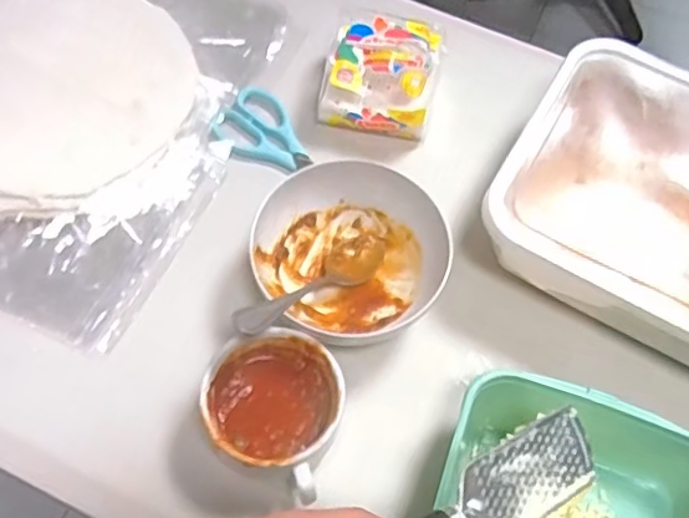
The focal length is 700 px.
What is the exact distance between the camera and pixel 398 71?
659mm

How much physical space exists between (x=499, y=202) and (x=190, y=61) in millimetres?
350

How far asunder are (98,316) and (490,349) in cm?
34.0

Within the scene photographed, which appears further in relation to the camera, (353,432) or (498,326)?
(498,326)

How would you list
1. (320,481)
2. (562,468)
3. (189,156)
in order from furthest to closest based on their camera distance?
(189,156) > (320,481) > (562,468)

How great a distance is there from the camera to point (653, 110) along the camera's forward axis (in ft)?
2.055

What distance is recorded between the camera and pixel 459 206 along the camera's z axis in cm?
66.0

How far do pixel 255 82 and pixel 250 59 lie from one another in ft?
0.111

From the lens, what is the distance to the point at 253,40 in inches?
29.60

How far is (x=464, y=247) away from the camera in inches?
25.09

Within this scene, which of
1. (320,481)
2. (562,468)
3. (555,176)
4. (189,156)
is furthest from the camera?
(189,156)

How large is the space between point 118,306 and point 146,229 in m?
0.076

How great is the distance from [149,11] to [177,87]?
0.108 metres

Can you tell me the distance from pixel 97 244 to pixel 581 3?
177.9 centimetres

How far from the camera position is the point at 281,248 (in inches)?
23.88

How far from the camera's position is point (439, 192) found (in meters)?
0.666

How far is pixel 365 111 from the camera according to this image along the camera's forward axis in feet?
2.189

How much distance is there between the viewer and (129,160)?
644mm

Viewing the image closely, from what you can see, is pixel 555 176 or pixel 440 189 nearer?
pixel 555 176

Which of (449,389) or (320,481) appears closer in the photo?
(320,481)

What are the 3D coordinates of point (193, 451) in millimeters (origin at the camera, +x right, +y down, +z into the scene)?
(-115, 147, 537)

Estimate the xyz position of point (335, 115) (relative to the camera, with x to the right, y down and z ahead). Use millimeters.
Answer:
(-9, -139, 683)

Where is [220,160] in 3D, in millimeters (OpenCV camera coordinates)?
(-118, -94, 669)
